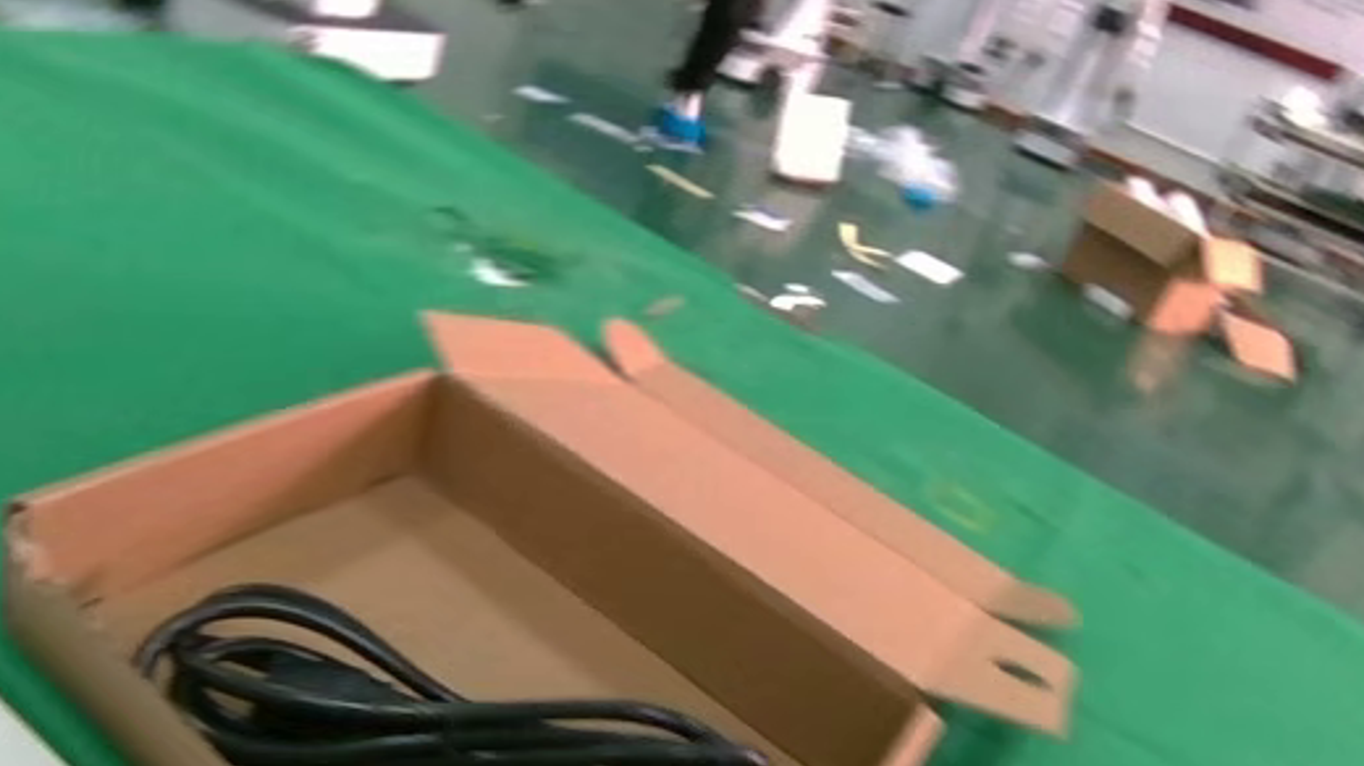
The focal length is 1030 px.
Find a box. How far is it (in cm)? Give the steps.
Pixel: (1173, 274)
Opposite edges: (1080, 229), (1224, 298)
Size in pixels = √((1224 - 1080)² + (298 - 229)²) = 160 px
Physical size ≈ 62.8 cm
Depth = focal length · physical size / size in pixels = 1030 · 62.8 / 160 = 404.3 cm
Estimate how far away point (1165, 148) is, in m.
6.319
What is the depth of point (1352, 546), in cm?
285.9
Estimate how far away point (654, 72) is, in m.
5.228
